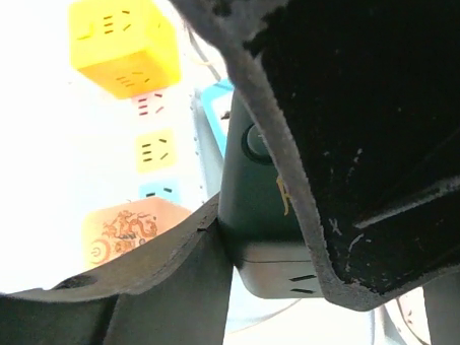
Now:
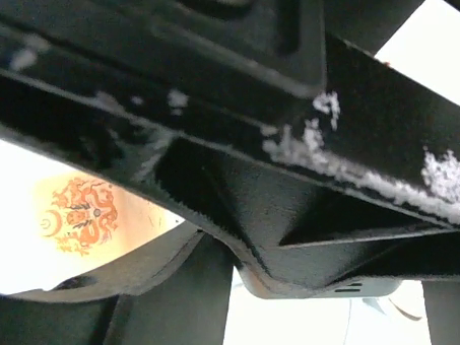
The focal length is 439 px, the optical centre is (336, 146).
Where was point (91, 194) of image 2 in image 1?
[138, 225]
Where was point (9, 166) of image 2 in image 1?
[58, 205]
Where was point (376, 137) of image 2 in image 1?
moved
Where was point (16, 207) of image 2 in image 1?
[62, 242]
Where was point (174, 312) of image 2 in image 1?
on the gripper
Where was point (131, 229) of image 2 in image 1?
hidden
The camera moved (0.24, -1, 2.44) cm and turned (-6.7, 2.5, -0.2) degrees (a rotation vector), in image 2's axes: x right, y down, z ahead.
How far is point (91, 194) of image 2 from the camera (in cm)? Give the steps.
In image 1: (138, 225)
Lens distortion: small
Without the rotation = (138, 225) rotated by (6.7, -2.5, 0.2) degrees = (117, 173)
Parallax in x = 117 - 91 = 26 px
Pixels from centre = 117 - 336 = -219 px
Depth = (focal length · move right - pixels from centre · move ahead) / parallax = (439 · 0.24 - (-219) · 2.44) / 26 = (105.36 - (-534.36)) / 26 = 639.72 / 26 = 24.6 cm
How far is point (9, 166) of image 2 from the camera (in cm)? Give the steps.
In image 1: (58, 205)
Lens distortion: small
Without the rotation = (58, 205) rotated by (6.7, -2.5, 0.2) degrees = (33, 153)
Parallax in x = 33 - 9 = 24 px
Pixels from centre = 33 - 336 = -303 px
Depth = (focal length · move right - pixels from centre · move ahead) / parallax = (439 · 0.24 - (-303) · 2.44) / 24 = (105.36 - (-739.32)) / 24 = 844.68 / 24 = 35.2 cm
